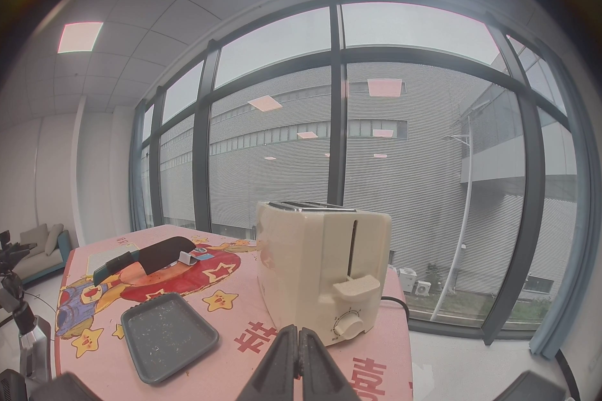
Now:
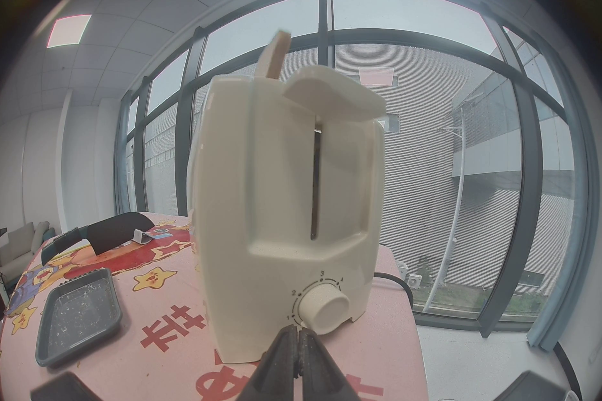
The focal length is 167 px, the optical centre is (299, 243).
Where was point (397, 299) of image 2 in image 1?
[398, 316]
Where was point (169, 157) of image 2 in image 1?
[184, 161]
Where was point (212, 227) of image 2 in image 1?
[313, 294]
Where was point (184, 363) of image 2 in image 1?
hidden
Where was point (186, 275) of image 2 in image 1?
[248, 297]
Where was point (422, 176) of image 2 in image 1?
[431, 187]
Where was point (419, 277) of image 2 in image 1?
[428, 285]
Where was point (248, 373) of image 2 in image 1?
hidden
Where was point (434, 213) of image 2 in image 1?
[442, 223]
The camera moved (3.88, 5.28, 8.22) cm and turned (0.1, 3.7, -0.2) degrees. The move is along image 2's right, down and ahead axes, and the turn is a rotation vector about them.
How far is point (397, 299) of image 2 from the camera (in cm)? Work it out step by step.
Same point in image 1: (398, 316)
Lens distortion: too large to triangulate
Depth ~ 16.5 cm
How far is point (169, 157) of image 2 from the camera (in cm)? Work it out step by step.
Same point in image 1: (184, 161)
Lens distortion: too large to triangulate
Depth ~ 157.2 cm
